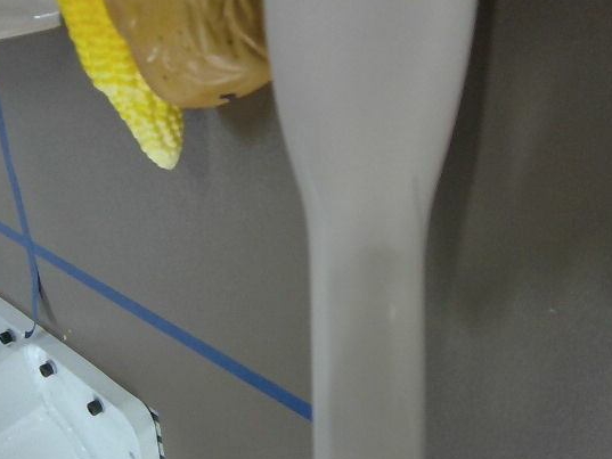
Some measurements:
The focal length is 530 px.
Prompt: Depth of the surface at x=581, y=251 from the viewer? Tell me briefly.
Response: Roughly 0.149 m from the viewpoint.

Prompt: Please tell me the depth of the surface at x=280, y=232 as seen from the camera. Tell me briefly.
Response: Roughly 0.222 m from the viewpoint.

Prompt: Compute the norm of the vector from the surface at x=149, y=398 to the surface at x=149, y=33. Tell me briefly.
Response: They're about 0.271 m apart.

Prompt: Now determine: the surface at x=598, y=18 or the surface at x=149, y=398, which is farther from the camera? Tell me briefly.
Response: the surface at x=149, y=398

Prompt: What's the depth of the surface at x=549, y=244 in this frame? Tell me briefly.
Response: Roughly 0.154 m from the viewpoint.

Prompt: Report the depth value at the surface at x=510, y=125. Tell me briefly.
Response: The surface at x=510, y=125 sits about 0.149 m away.

